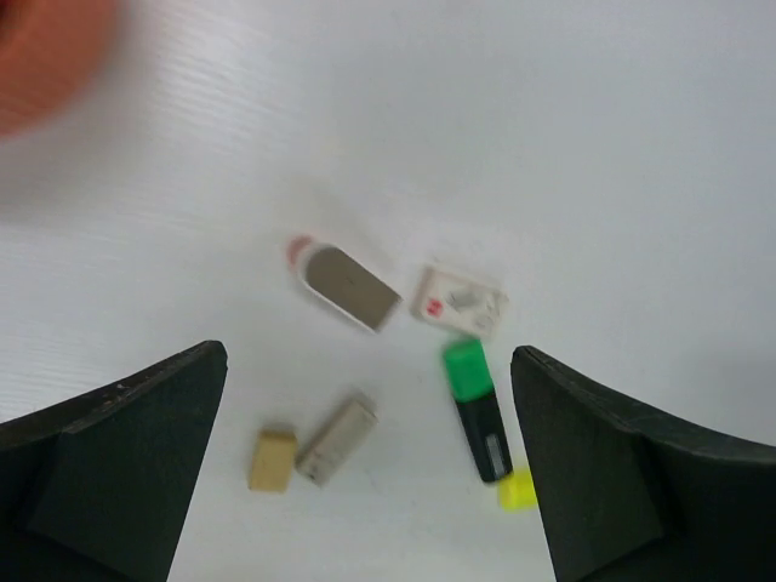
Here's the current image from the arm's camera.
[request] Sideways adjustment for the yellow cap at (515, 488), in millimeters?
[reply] Looks like 99 mm right.
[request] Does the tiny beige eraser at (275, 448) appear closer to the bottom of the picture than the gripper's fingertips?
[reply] Yes.
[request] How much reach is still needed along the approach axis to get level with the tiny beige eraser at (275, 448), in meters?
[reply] Still 0.025 m.
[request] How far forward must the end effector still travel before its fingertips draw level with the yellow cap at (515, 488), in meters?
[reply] Approx. 0.027 m.
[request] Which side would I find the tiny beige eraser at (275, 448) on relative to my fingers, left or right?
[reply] Left, that's it.
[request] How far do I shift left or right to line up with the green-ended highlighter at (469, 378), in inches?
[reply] For the green-ended highlighter at (469, 378): 2.4 in right.
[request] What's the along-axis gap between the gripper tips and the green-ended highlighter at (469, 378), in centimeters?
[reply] 6.9 cm.
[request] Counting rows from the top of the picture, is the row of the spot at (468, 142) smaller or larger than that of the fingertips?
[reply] The row number is smaller for the spot at (468, 142).
